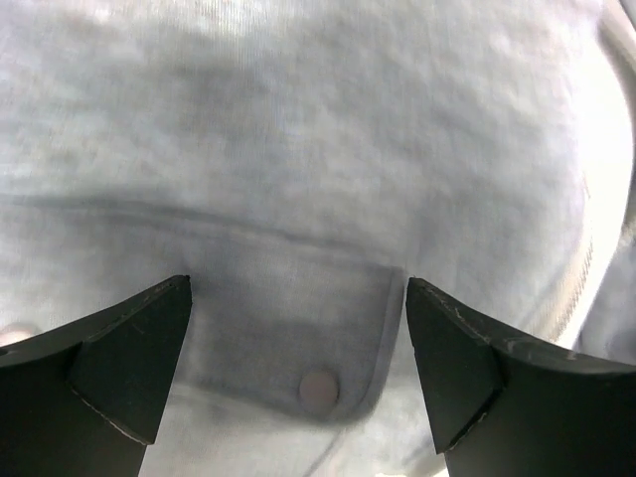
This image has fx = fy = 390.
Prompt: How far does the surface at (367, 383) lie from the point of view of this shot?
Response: 6.4 in

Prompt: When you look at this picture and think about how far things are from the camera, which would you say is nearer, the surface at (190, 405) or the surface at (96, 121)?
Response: The surface at (96, 121)

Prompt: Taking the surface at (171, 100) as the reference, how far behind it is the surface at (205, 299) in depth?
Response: 0.9 in

